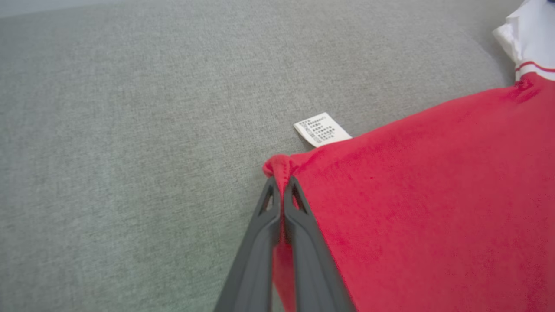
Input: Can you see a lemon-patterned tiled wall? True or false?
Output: false
